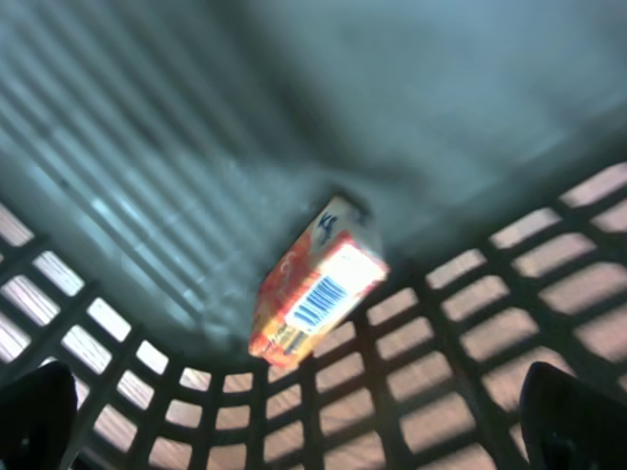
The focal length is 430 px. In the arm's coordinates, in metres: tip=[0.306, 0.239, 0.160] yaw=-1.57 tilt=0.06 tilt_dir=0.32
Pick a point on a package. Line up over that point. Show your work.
Package: pixel (331, 269)
Where the gripper would land: (295, 196)
Offset right in the picture ≈ 0.016 m
Offset up in the picture ≈ -0.016 m
Picture right, in the arm's axes = (cos(yaw), sin(yaw)) = (cos(-1.57), sin(-1.57)) = (0.001, -1.000)
Picture up, in the arm's axes = (-sin(yaw), cos(yaw)) = (1.000, 0.001)
Move = offset right · picture right + offset up · picture up = 0.016 · (0.001, -1.000) + (-0.016) · (1.000, 0.001) = (-0.016, -0.016) m
Goal = tip + move = (0.306, 0.239) + (-0.016, -0.016) = (0.290, 0.223) m
Length of the move = √((-0.016)² + (-0.016)²) = 0.023 m
Lined up before the move (within 0.02 m)? 0.023 ≥ 0.02, so no
